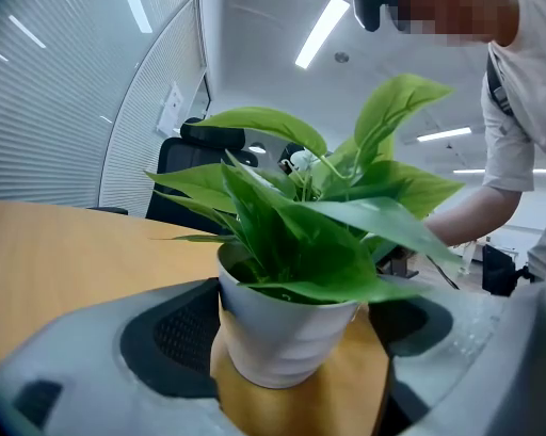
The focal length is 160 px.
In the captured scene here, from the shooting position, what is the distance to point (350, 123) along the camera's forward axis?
307.2 cm

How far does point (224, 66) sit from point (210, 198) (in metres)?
3.678

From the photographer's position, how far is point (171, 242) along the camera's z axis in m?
0.347

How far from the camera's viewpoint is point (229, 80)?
2.631 metres

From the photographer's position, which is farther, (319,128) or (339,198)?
(319,128)

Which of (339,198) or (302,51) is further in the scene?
(302,51)

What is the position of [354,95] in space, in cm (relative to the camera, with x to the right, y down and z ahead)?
(173.6, -270.2, 266.2)

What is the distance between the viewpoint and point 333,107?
289.9 cm

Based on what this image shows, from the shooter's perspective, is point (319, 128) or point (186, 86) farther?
point (319, 128)

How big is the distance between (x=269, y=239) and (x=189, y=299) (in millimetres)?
60

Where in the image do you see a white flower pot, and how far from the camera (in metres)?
(284, 330), 0.085 metres

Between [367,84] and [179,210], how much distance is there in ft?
11.968

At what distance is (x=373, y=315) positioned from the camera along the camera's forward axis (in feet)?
0.300

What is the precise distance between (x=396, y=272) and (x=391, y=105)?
0.216 m

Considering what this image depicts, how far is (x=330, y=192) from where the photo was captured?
0.103 metres

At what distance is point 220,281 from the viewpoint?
106mm

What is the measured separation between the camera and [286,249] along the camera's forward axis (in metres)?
0.110

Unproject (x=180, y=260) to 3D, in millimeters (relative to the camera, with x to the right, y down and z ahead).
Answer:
(-170, 80, 282)
